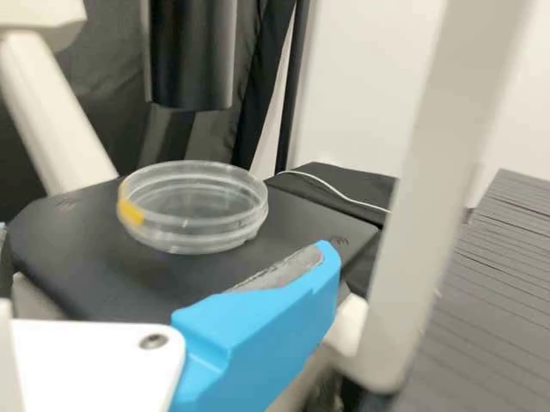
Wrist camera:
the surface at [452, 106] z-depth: 13 centimeters.
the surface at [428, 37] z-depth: 86 centimeters.
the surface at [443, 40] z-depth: 13 centimeters.
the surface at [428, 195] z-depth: 14 centimeters.
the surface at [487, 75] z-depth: 12 centimeters.
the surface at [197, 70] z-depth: 19 centimeters.
